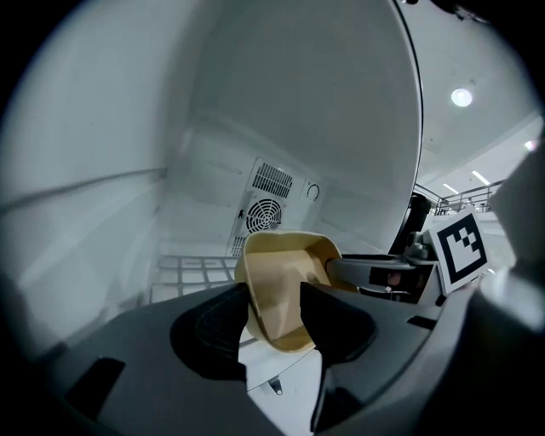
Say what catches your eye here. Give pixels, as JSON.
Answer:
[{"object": "wire shelf", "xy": [192, 273]}]

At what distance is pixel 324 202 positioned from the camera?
34.3cm

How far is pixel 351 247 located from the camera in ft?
0.91

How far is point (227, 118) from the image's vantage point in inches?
5.83

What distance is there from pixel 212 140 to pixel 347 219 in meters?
0.32

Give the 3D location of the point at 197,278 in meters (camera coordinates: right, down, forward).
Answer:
(-0.109, 0.081, 0.156)

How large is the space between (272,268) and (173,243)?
0.17m

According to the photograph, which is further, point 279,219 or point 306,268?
point 279,219

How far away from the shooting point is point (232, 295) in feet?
0.24

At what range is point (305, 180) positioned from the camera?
28.7 cm

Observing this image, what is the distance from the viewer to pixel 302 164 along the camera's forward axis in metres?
0.26

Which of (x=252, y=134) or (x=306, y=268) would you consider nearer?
(x=306, y=268)

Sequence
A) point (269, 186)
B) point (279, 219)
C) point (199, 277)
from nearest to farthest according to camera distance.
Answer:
1. point (199, 277)
2. point (269, 186)
3. point (279, 219)

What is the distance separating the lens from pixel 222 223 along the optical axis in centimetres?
21.6

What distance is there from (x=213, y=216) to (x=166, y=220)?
73 mm

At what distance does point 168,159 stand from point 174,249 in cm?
14.2

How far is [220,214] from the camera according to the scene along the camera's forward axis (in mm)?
207

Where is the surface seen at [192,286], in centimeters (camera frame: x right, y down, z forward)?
(-10.6, 8.5, 13.8)
